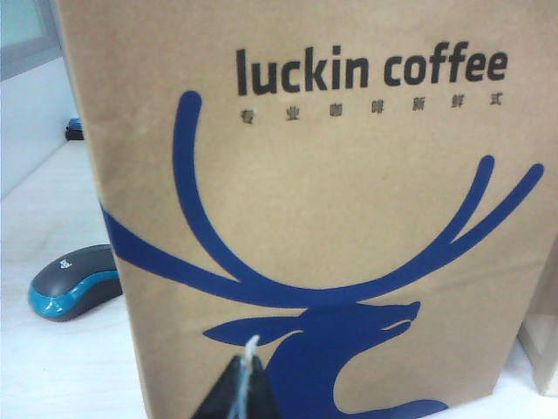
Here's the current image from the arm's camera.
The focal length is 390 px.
**Question:** Estimate the camera's range to the point at (x=3, y=47). (Unit: centimetres) Digits only.
**Answer:** 50.2

**Question:** Estimate the camera's range to the point at (x=48, y=289). (Unit: centimetres) Digits only.
**Answer:** 31.8

**Question:** Estimate the camera's range to the point at (x=33, y=221). (Unit: centimetres) Digits only.
**Answer:** 45.7

**Question:** Estimate the camera's range to the point at (x=87, y=360). (Unit: centimetres) Digits only.
**Answer:** 29.7

**Question:** Estimate the camera's range to the point at (x=65, y=156). (Unit: centimetres) Digits only.
**Answer:** 61.3

**Question:** Estimate the camera's range to the point at (x=13, y=368). (Unit: centimetres) Digits only.
**Answer:** 28.8

